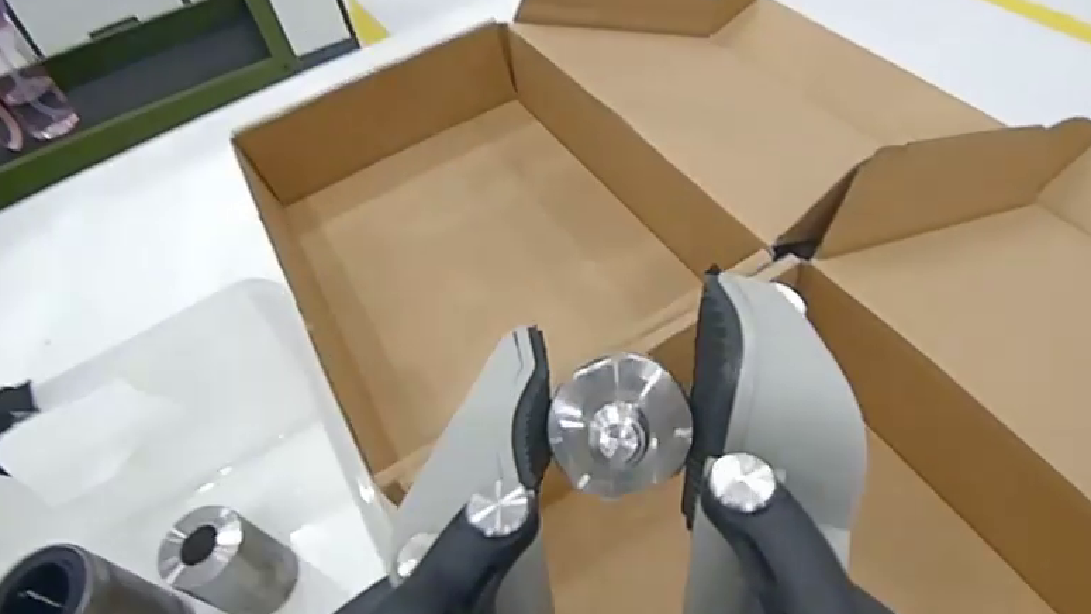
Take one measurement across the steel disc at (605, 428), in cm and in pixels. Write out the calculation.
Actual size ~ 2.3 cm
Edges: (552, 443), (687, 406)
Size in the image = sqrt((687 - 552)**2 + (443 - 406)**2) = 140 px
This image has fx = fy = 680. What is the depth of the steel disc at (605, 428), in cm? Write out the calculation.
Depth = focal length * actual size / size in the image = 680 * 2.3 / 140 = 11.2 cm
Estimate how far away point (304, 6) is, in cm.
189.7
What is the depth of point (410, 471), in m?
0.28
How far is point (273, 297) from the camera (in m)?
0.31
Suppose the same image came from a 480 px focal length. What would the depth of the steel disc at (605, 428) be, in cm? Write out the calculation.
Depth = focal length * actual size / size in the image = 480 * 2.3 / 140 = 7.9 cm
